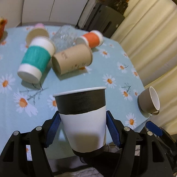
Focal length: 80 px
For my depth test, please say which of the brown cup at (x=72, y=58) and the teal cup at (x=35, y=62) is the farther object.
(1) the teal cup
(2) the brown cup
Answer:
(2)
What's the depth of the black-and-white paper cup at (x=83, y=120) in this frame?
(1) 167 millimeters
(2) 83 millimeters
Answer:
(2)
What distance separates the orange cup at (x=91, y=39) from the camera?
(1) 257 millimeters
(2) 134 millimeters
Answer:
(1)
Is the point at (x=66, y=95) less than 140 millimeters away from where the picture was taken?
(1) No
(2) Yes
Answer:
(2)
For this image, determine the depth of the point at (x=86, y=155).
(1) 152 millimeters
(2) 86 millimeters
Answer:
(2)
What's the distance to the point at (x=122, y=96) from the camera position?
(1) 117 millimeters
(2) 268 millimeters
(3) 77 millimeters
(4) 177 millimeters
Answer:
(2)
If I'm looking through this camera, how far away is the point at (x=16, y=82)?
(1) 146 millimeters
(2) 68 millimeters
(3) 212 millimeters
(4) 100 millimeters
Answer:
(1)
